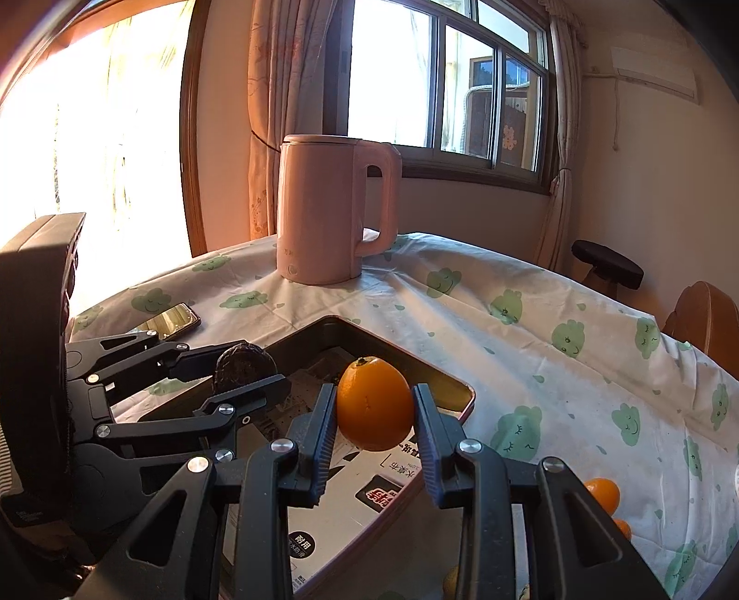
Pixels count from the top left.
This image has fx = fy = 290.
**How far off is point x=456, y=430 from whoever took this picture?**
8.7 cm

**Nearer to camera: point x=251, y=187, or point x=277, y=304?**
point x=277, y=304

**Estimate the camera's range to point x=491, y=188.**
147.4 cm

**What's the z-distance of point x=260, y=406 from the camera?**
13.2 cm

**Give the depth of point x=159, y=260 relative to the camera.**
87.3 cm

